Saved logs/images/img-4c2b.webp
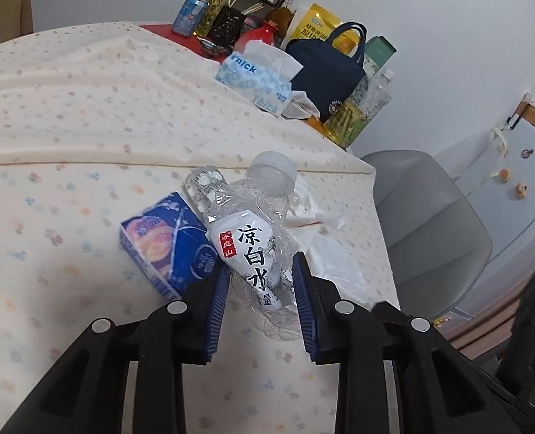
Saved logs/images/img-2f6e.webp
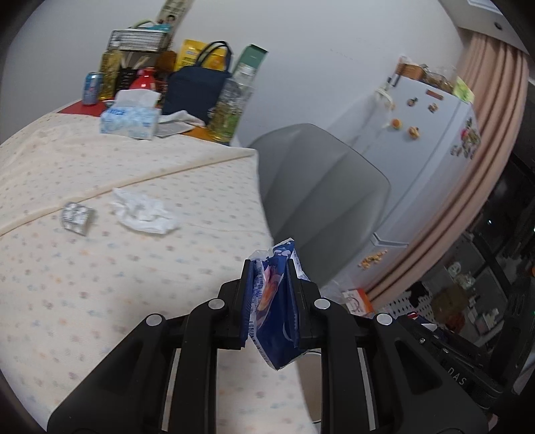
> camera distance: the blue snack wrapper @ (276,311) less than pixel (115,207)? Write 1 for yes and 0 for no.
1
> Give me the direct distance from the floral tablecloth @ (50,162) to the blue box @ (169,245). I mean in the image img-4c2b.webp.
Best guess: 12.0cm.
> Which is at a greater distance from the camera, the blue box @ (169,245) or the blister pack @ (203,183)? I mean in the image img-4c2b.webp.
The blister pack is further away.
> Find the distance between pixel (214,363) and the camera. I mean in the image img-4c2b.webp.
Pixel (214,363) sits about 13.9cm away.
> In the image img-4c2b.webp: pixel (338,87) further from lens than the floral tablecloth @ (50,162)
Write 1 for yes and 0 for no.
1
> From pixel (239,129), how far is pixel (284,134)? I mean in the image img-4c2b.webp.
Straight line: 8.0cm.
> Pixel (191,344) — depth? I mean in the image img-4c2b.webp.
6.7cm from the camera.
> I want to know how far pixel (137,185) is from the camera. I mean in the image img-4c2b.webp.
Looks like 18.6cm.
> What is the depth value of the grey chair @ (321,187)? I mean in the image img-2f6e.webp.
The grey chair @ (321,187) sits about 60.2cm away.
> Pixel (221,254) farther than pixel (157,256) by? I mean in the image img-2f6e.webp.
Something like 4.9cm.
